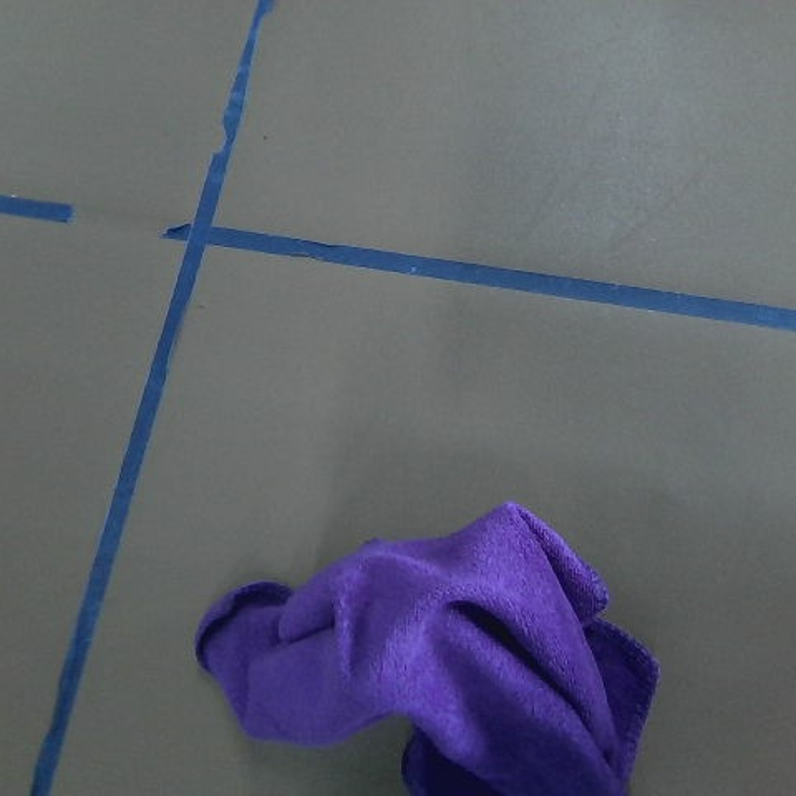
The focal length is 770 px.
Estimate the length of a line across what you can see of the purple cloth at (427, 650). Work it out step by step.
Real size ≈ 19.2 cm
Edge pixels: (196, 650), (644, 650)
Size in the image = 644 - 196 = 448 px
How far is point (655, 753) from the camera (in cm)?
31.6
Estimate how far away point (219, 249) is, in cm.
38.9
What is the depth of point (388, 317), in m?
0.37
